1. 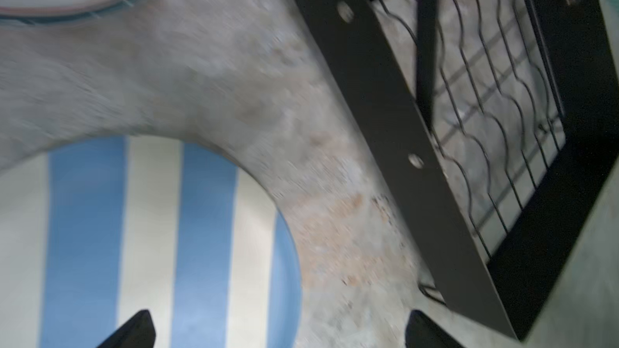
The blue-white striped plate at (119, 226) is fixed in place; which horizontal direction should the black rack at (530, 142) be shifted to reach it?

left

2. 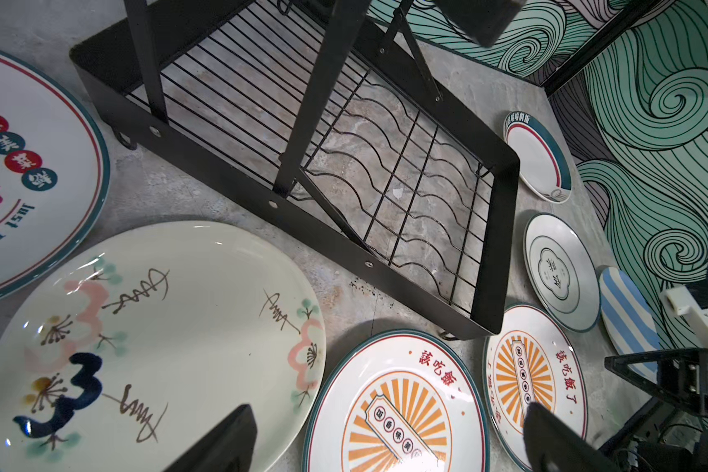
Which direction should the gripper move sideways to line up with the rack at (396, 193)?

right

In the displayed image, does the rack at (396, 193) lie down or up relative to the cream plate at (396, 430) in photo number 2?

up

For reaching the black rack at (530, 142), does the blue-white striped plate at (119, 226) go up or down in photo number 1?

up

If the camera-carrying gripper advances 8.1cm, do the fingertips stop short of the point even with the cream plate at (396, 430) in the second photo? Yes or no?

yes

